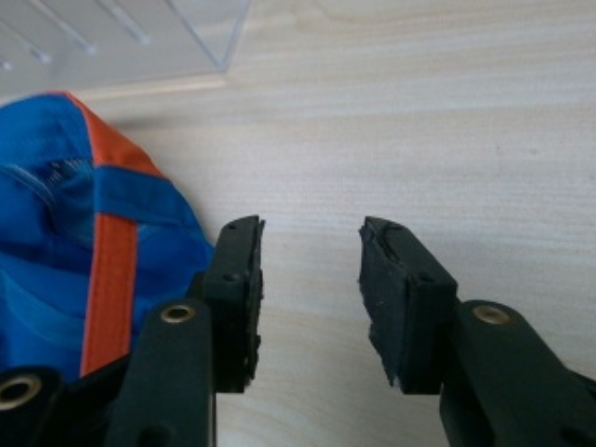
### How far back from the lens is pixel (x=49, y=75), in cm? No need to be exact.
24 cm.

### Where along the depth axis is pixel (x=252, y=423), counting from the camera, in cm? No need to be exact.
14 cm.

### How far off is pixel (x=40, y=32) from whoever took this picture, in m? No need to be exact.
0.20 m.

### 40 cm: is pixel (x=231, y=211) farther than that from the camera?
No.

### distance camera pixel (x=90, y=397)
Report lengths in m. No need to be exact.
0.06 m.

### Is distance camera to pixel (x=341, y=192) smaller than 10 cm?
No.

